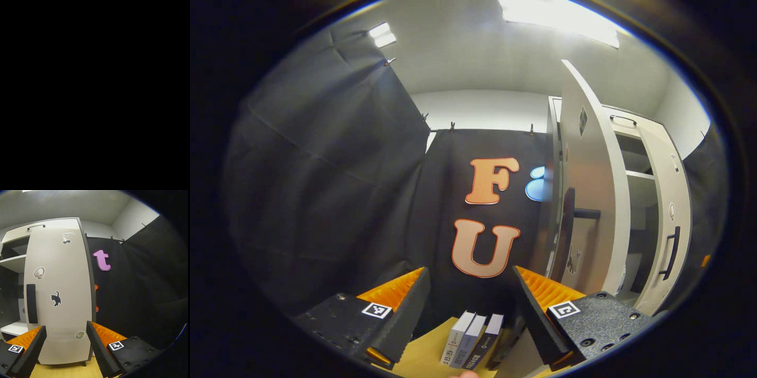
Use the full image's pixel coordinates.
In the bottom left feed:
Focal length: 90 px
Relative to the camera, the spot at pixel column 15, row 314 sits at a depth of 423 mm.
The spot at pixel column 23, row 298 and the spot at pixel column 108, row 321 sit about 861 mm from each other.
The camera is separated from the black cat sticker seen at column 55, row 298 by 302 mm.
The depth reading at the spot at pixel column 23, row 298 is 504 mm.
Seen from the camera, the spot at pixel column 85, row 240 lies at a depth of 390 mm.
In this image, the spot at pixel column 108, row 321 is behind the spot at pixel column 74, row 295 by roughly 538 mm.
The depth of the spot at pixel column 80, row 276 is 344 mm.
